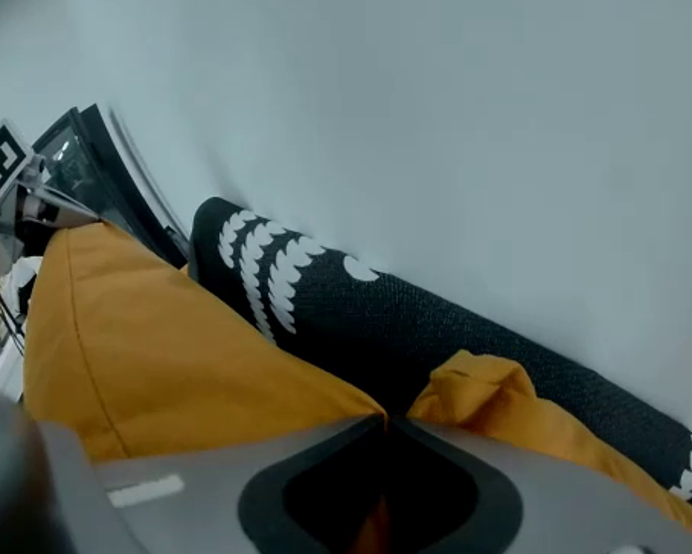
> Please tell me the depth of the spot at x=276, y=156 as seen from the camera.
224 millimetres.
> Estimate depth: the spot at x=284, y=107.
177 millimetres.
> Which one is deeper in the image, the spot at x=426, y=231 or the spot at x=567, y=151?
The spot at x=426, y=231.
